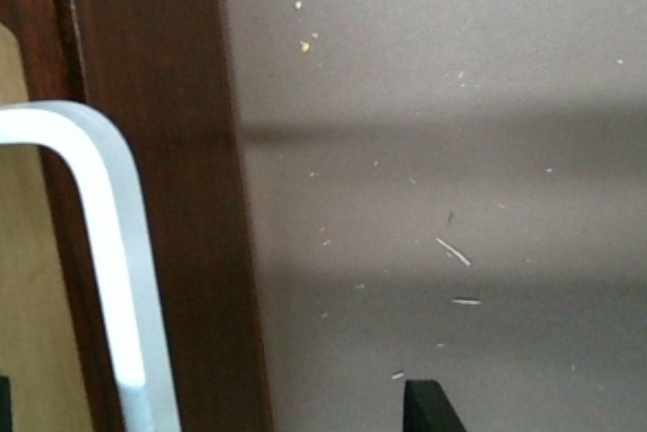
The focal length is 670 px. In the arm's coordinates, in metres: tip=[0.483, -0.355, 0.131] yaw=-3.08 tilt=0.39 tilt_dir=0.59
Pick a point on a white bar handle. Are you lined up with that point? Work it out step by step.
White bar handle: pixel (113, 301)
Where the gripper would land: (206, 405)
Offset right in the picture ≈ -0.013 m
Offset up in the picture ≈ 0.035 m
Picture right, in the arm's axes = (cos(yaw), sin(yaw)) = (cos(-3.08), sin(-3.08)) = (-0.998, -0.062)
Picture up, in the arm's axes = (-sin(yaw), cos(yaw)) = (0.062, -0.998)
Move = offset right × picture right + offset up × picture up = -0.013 × (-0.998, -0.062) + 0.035 × (0.062, -0.998) = (0.015, -0.034) m
New position = tip + move = (0.483, -0.355) + (0.015, -0.034) = (0.498, -0.389) m
Length of the move = √(0.015² + (-0.034)²) = 0.037 m
Lined up (within 0.02 m)? 0.037 ≥ 0.02, so no
